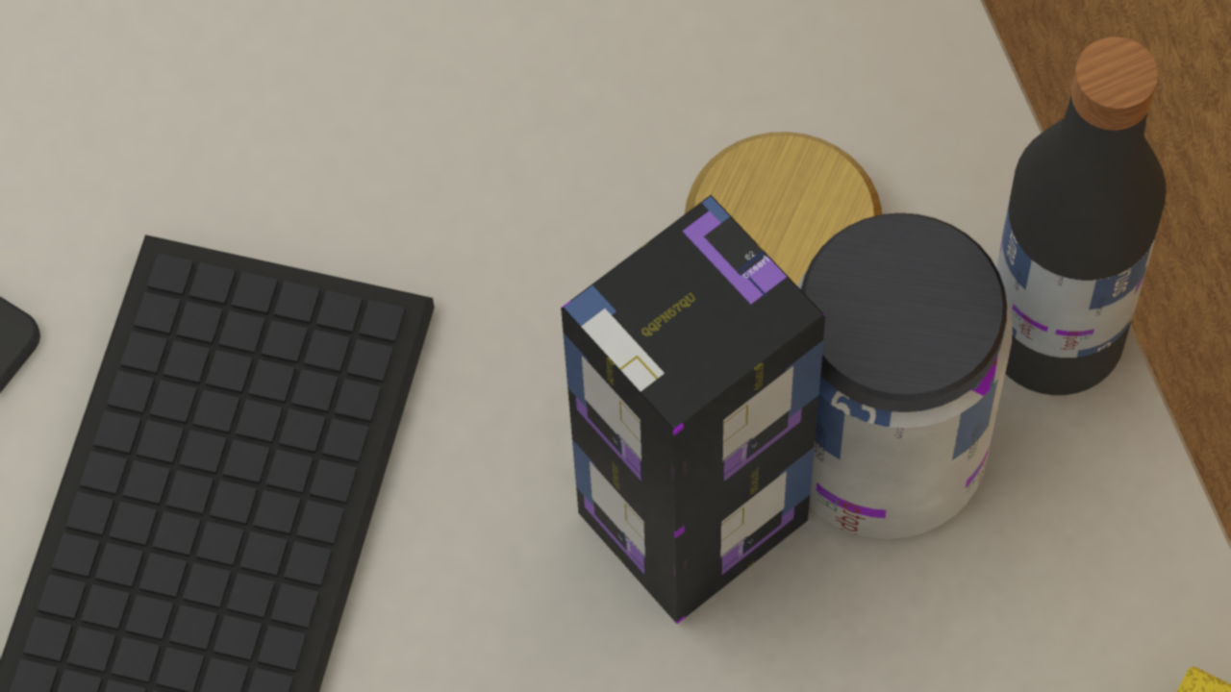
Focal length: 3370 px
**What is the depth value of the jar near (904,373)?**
It's about 1.29 m away.

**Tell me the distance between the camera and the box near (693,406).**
Estimated at 1.22 m.

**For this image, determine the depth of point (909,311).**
About 1.30 m.

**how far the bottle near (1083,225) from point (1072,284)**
It comes to 0.04 m.

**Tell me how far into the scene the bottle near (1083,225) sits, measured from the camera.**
Estimated at 1.30 m.

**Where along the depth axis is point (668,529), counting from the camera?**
Around 1.31 m.

